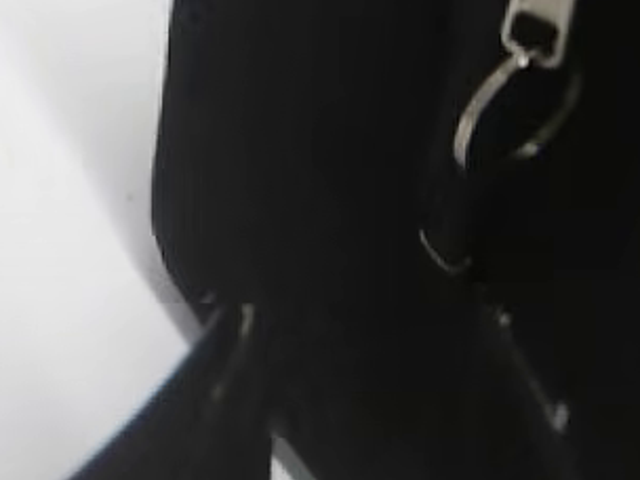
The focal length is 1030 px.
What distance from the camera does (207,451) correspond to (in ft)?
0.288

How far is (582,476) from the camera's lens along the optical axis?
0.086 meters

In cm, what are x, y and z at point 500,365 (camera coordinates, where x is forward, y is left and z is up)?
(10.4, -1.8, -1.2)

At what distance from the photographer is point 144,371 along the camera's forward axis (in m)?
0.212

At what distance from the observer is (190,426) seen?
0.092 metres

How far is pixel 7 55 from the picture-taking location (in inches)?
10.81

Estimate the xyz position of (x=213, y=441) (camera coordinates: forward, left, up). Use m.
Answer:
(0.089, 0.009, -0.016)

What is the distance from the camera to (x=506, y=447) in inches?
3.99

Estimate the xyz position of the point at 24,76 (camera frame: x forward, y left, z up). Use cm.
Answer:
(27.0, 7.7, 4.3)

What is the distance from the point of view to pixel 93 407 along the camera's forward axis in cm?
20.7

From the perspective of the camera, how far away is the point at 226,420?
93 mm

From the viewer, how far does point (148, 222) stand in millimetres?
236
